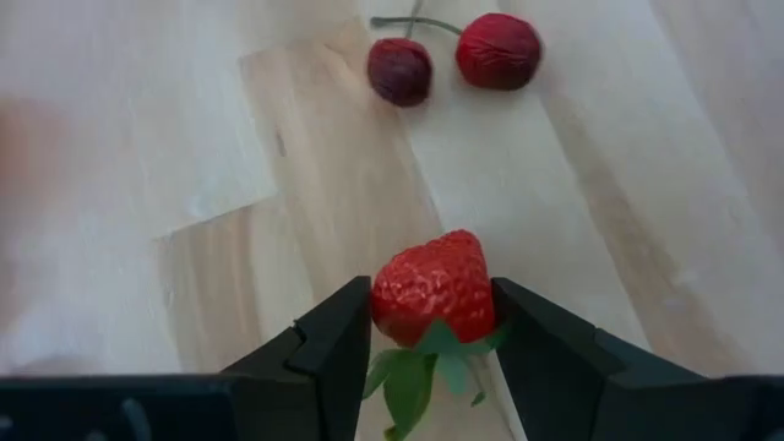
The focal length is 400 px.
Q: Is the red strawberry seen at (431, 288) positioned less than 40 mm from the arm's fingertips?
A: yes
